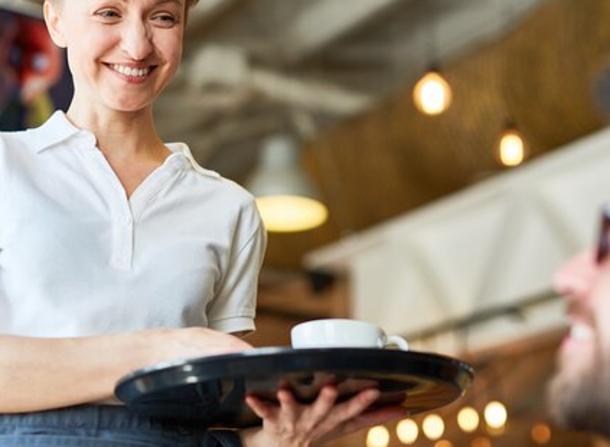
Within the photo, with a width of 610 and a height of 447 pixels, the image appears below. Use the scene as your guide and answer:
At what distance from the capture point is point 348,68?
919 centimetres

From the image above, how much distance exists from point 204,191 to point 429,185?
6.34 meters

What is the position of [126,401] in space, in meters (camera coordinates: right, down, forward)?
(-0.17, 0.17, 1.28)

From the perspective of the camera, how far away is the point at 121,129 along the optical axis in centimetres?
148

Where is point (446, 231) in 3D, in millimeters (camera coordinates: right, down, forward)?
(819, 46, 7826)

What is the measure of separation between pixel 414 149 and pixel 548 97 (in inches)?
46.2

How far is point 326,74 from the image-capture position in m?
9.19

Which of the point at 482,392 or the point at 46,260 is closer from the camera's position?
the point at 46,260

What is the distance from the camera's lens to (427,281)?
8.00m

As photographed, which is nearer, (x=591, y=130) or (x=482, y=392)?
(x=591, y=130)

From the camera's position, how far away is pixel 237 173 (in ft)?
32.1

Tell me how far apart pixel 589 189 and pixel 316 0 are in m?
2.51

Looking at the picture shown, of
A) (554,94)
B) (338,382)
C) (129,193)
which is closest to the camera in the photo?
(338,382)

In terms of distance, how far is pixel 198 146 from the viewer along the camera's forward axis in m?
9.20

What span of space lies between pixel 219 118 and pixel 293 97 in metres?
0.59

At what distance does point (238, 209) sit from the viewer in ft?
4.89

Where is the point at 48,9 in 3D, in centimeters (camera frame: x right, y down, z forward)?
(-27, -23, 144)

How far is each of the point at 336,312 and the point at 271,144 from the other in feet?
11.1

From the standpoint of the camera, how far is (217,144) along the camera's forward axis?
916cm

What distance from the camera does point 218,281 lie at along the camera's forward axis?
58.1 inches

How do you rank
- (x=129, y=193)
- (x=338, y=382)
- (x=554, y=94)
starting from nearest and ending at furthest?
1. (x=338, y=382)
2. (x=129, y=193)
3. (x=554, y=94)

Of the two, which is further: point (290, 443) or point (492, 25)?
point (492, 25)

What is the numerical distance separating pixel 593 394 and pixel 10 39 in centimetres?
419
